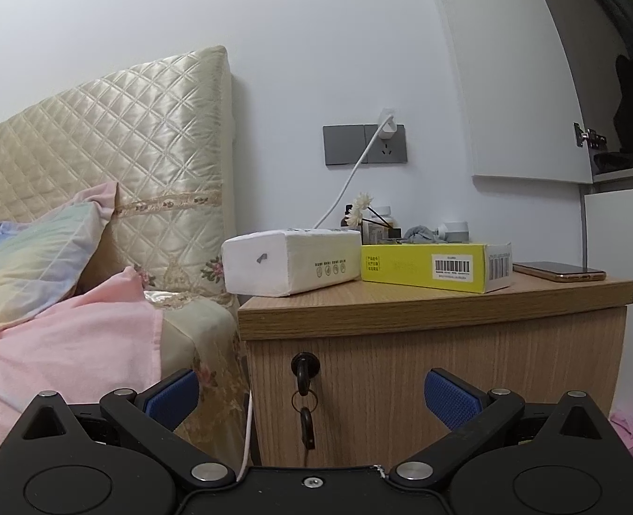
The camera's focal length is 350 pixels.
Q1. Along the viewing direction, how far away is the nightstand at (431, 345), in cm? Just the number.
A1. 27.1

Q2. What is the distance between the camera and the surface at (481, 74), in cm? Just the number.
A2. 66.9

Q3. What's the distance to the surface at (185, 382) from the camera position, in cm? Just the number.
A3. 11.8

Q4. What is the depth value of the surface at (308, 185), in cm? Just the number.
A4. 71.4

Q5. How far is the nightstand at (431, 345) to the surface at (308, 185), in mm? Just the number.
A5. 507

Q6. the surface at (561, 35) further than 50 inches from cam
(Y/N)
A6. N

